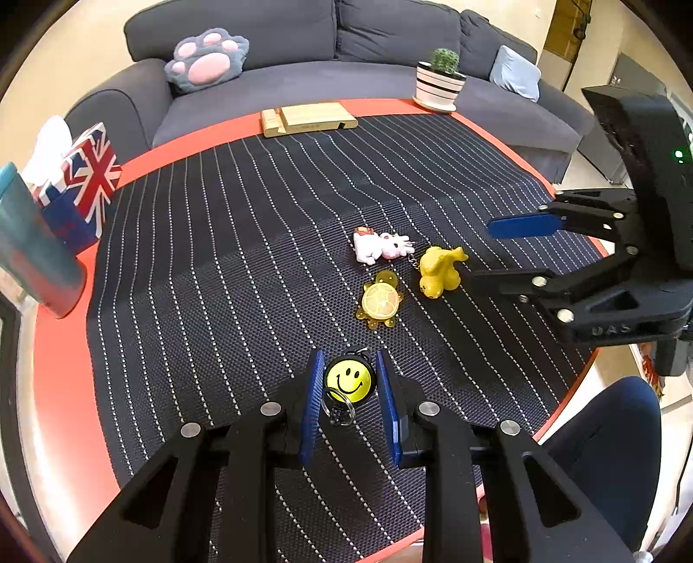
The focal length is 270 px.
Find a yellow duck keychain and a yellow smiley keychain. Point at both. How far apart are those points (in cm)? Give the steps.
Yellow duck keychain: at (439, 271), depth ≈ 17.9 cm
Yellow smiley keychain: at (348, 380), depth ≈ 11.5 cm
Gap in the image plane ≈ 8.4 cm
Depth gap = 17.9 − 11.5 = 6.4 cm
Distance = √(gap in the image plane² + depth gap²) = √(8.4² + 6.4²) = 10.6 cm
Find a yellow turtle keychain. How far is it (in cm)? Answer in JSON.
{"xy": [381, 300], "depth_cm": 17.4}
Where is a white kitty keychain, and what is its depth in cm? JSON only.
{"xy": [380, 246], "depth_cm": 18.8}
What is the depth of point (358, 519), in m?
0.110
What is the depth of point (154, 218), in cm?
21.0
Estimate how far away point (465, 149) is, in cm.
32.6
